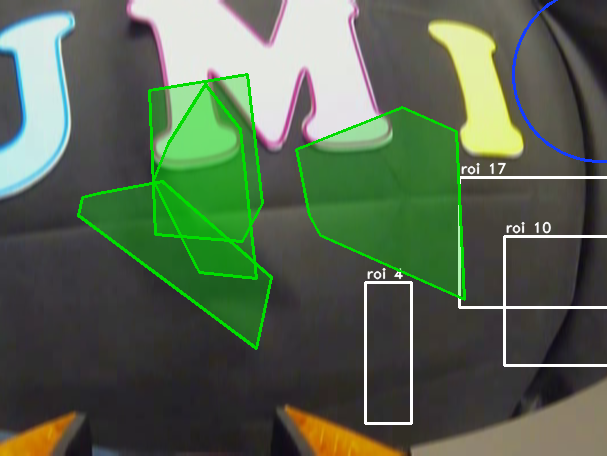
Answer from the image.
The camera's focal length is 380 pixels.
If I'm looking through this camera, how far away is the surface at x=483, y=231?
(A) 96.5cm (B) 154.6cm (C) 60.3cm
C
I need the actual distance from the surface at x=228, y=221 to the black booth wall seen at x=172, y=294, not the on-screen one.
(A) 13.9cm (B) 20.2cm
A
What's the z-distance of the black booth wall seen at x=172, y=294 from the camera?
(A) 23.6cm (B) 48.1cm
B
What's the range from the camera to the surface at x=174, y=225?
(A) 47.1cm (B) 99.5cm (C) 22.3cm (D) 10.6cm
A
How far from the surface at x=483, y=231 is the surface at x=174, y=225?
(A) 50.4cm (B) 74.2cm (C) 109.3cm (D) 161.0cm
A
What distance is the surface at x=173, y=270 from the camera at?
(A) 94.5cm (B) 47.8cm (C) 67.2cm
B
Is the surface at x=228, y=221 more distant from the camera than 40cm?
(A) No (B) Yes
B
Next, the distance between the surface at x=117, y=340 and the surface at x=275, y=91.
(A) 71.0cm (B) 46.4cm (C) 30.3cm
B
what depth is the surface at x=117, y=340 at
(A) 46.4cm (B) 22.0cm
A
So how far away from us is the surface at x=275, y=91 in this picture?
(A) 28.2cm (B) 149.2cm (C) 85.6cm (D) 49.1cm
D
